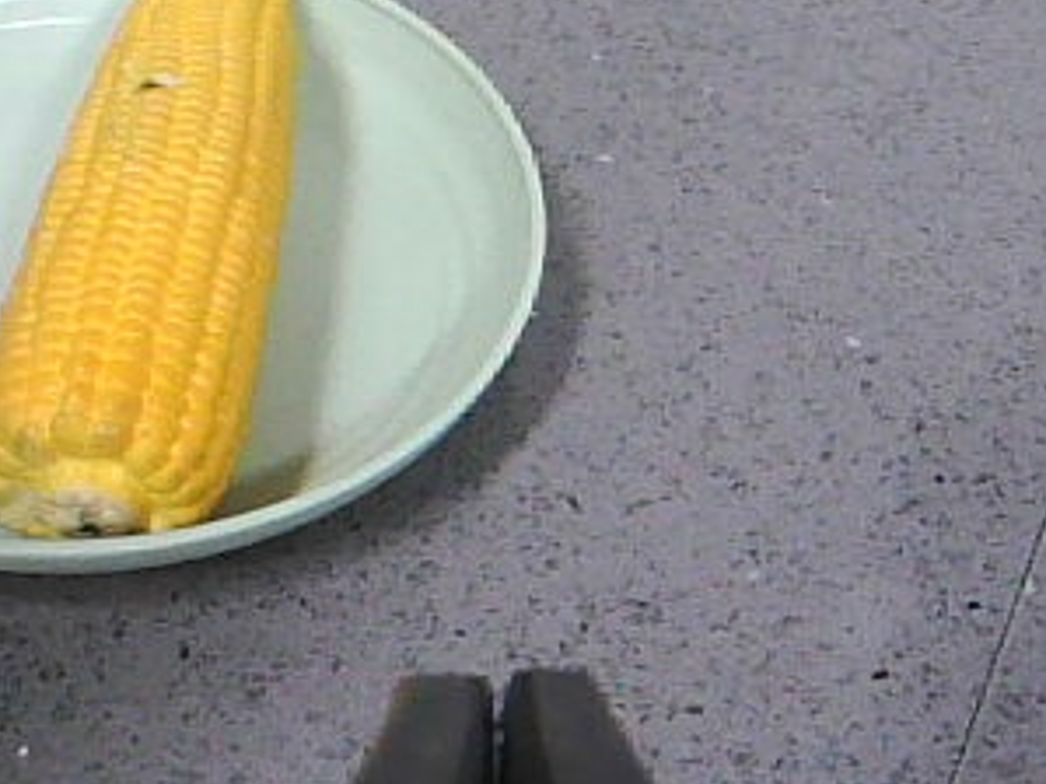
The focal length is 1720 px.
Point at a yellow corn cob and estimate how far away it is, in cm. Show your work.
Position in the image: (127, 351)
Endpoints: (48, 203), (273, 255)
Span in the image = sqrt((273 - 48)^2 + (255 - 203)^2) = 231 px
Actual span ≈ 4.5 cm
Distance = focal length * actual span / span in the image = 1720 * 4.5 / 231 = 33.5 cm
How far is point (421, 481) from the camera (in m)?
0.358
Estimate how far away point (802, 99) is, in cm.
46.5
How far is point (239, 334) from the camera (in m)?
0.329
